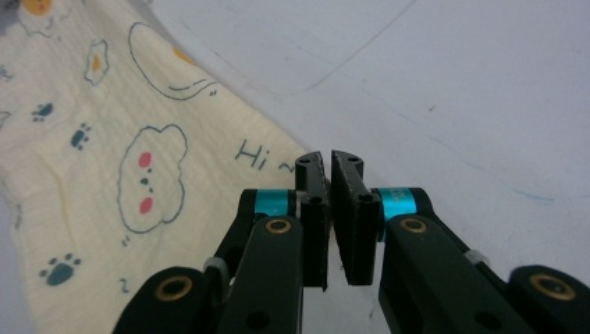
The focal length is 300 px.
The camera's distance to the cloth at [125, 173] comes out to 16.9 centimeters.
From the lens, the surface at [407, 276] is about 6.0 centimeters away.
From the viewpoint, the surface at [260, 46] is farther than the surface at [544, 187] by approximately 6.6 centimeters.
